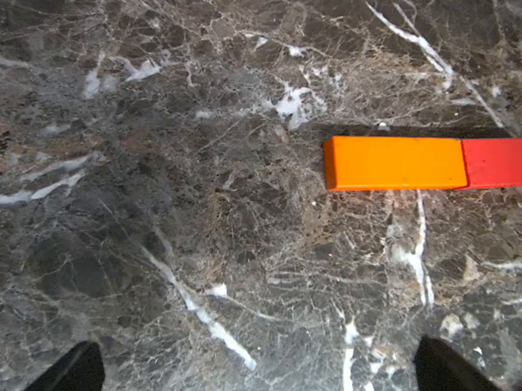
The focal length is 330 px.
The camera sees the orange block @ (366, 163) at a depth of 192 mm.
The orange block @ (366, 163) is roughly 30 mm across.
